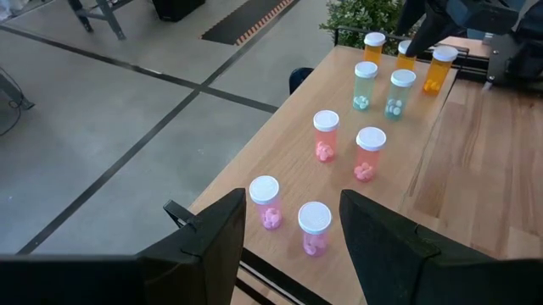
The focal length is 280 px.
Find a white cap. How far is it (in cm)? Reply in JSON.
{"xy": [314, 213], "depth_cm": 22.1}
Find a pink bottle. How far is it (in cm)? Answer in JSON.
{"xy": [327, 118], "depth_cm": 29.0}
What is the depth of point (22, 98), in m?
2.269
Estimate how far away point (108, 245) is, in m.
1.395
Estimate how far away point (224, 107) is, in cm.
202.4
